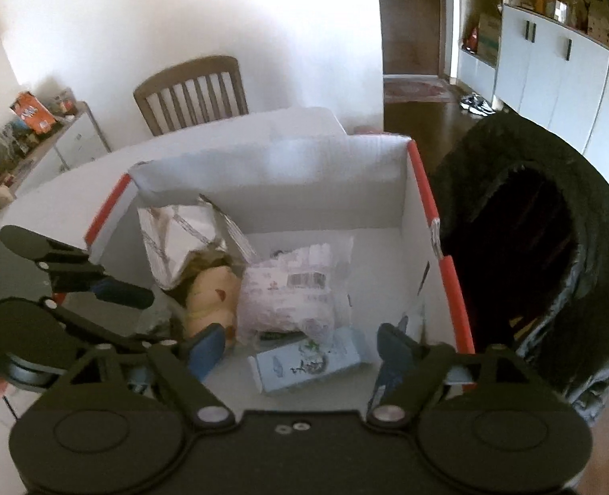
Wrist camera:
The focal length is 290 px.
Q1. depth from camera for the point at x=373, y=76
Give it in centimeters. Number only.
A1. 106.5

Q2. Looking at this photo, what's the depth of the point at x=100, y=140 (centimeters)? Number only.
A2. 109.0

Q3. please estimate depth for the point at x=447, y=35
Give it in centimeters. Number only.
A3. 200.0

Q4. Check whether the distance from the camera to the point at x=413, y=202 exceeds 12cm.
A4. yes

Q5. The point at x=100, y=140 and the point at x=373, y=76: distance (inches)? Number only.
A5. 49.2

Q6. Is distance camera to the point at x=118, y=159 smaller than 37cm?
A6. no

